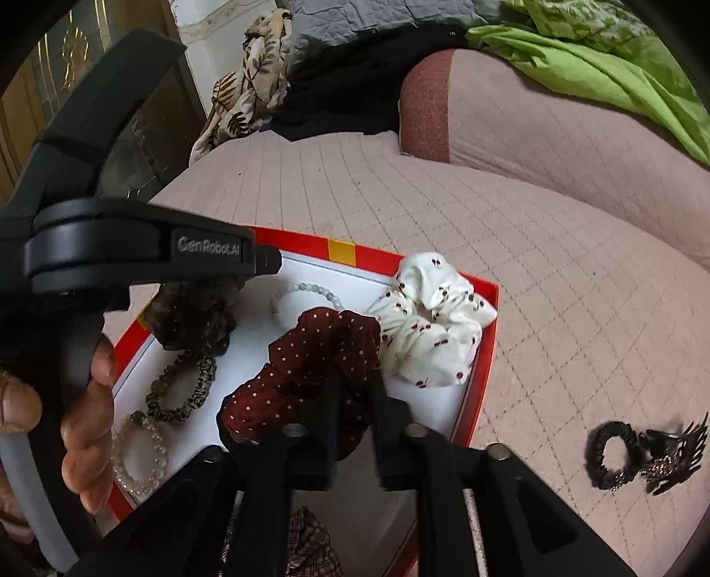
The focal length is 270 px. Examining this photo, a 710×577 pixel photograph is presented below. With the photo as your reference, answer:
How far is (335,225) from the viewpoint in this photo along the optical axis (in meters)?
0.283

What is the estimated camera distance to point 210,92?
28.96 inches

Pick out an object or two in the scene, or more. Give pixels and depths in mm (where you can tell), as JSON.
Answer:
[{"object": "pearl bracelet", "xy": [140, 457]}, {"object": "maroon scrunchie", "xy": [306, 355], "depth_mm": 135}]

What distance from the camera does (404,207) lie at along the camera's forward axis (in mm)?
289

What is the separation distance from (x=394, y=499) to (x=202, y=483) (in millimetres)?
109

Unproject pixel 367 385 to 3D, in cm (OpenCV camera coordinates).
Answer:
(0.7, 3.3, 11.0)

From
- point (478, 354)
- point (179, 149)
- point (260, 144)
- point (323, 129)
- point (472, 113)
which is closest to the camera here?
point (478, 354)

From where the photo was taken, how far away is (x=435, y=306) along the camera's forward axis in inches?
5.89

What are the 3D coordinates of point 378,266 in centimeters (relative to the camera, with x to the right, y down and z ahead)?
(2.2, -3.1, 20.8)

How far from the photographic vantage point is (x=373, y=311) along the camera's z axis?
0.168m

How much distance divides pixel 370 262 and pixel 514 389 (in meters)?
0.141

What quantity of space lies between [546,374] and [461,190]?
0.813ft

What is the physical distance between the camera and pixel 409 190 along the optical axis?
1.031 ft

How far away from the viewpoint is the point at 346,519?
0.113 metres

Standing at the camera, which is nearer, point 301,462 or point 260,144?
point 301,462

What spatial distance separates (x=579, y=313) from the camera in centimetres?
17.1

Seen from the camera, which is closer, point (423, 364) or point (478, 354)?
point (423, 364)

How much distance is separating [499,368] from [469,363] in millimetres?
49
